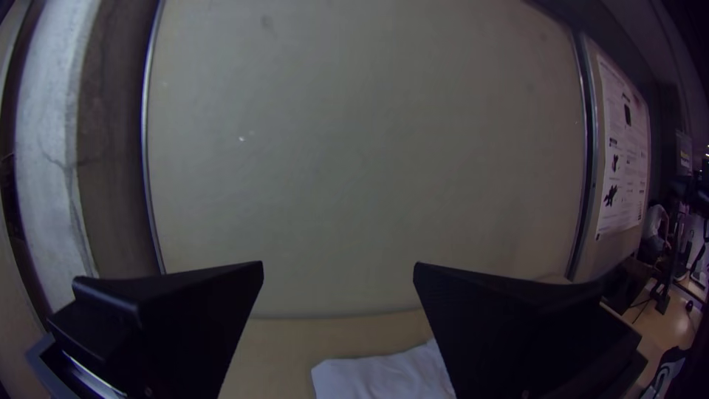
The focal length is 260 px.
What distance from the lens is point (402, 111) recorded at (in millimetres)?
571

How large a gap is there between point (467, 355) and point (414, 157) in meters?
0.573

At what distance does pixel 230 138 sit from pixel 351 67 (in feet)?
1.067

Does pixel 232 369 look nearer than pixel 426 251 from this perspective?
Yes

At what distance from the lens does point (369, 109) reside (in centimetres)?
56.4

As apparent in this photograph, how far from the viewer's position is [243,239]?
0.595 meters

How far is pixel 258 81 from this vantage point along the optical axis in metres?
0.521

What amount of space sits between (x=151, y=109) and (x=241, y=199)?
34.9 centimetres

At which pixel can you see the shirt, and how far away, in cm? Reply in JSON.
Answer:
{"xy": [385, 375], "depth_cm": 43.1}

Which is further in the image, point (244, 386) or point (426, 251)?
point (426, 251)

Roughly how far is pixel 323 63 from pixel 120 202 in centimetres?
58.5

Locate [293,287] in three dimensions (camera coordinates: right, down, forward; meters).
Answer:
(-0.117, 0.222, 0.633)

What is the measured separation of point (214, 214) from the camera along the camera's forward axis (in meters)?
0.574

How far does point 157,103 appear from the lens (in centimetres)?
48.9

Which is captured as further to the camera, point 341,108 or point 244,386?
point 341,108

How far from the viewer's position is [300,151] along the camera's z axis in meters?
0.568

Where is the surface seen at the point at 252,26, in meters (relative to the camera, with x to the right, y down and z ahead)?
(-0.207, -0.425, 0.485)

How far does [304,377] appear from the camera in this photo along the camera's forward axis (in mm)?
432
